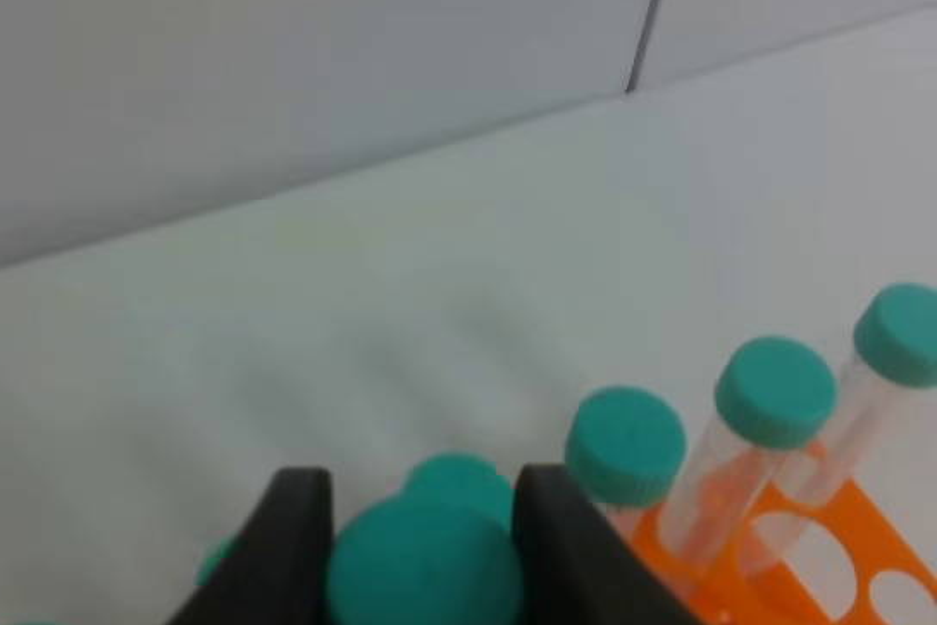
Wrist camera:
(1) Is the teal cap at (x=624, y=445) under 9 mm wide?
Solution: No
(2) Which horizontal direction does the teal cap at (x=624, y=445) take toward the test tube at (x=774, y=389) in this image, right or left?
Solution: right
